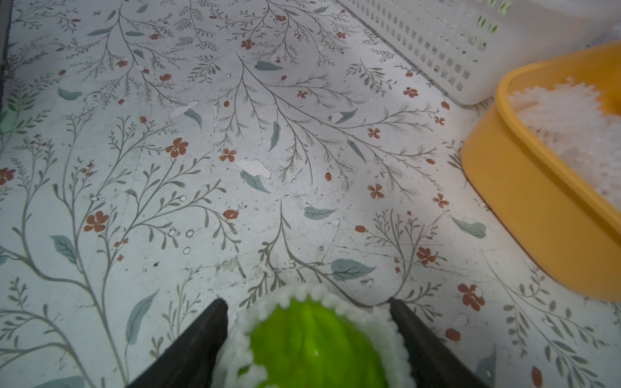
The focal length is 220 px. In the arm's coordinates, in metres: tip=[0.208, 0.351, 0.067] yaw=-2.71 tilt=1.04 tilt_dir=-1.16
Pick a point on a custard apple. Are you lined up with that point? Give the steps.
Custard apple: pixel (311, 346)
Spot straight below the gripper: (306, 321)
Gap right in the image ≈ 0.000 m
Gap up in the image ≈ -0.011 m
Image right, in the arm's axes = (cos(yaw), sin(yaw)) = (cos(-2.71), sin(-2.71)) = (-0.908, -0.418)
Image up, in the arm's axes = (-sin(yaw), cos(yaw)) = (0.418, -0.908)
Move = gap right · image right + gap up · image up = 0.000 · (-0.908, -0.418) + (-0.011) · (0.418, -0.908) = (-0.005, 0.010) m
Goal = tip + move = (0.208, 0.351) + (-0.005, 0.010) = (0.203, 0.361) m
Length of the move = √((-0.005)² + 0.010²) = 0.011 m
Lined up (within 0.02 m)? 0.011 < 0.02, so yes
